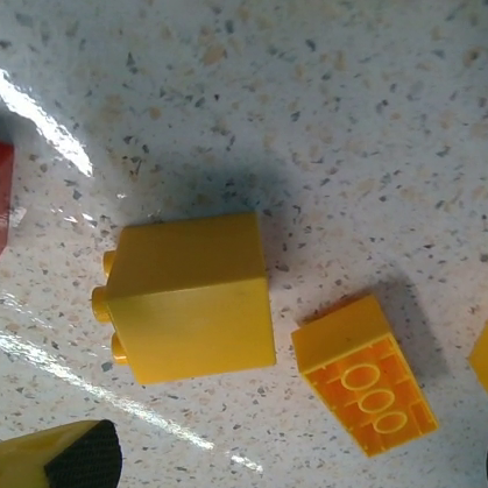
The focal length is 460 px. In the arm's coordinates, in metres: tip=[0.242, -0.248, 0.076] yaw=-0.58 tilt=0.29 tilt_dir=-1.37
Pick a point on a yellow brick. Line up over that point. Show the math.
Yellow brick: at (190, 297)
Spot straight below the gripper: (278, 333)
Offset right in the picture ≈ -0.019 m
Offset up in the picture ≈ 0.015 m
Picture right, in the arm's axes = (cos(yaw), sin(yaw)) = (cos(-0.58), sin(-0.58)) = (0.836, -0.548)
Picture up, in the arm's axes = (-sin(yaw), cos(yaw)) = (0.548, 0.836)
Move = offset right × picture right + offset up × picture up = -0.019 × (0.836, -0.548) + 0.015 × (0.548, 0.836) = (-0.008, 0.023) m
New position = tip + move = (0.242, -0.248) + (-0.008, 0.023) = (0.234, -0.225) m
Distance to move = √((-0.008)² + 0.023²) = 0.024 m
Lined up before the move (within 0.02 m)? 0.024 ≥ 0.02, so no
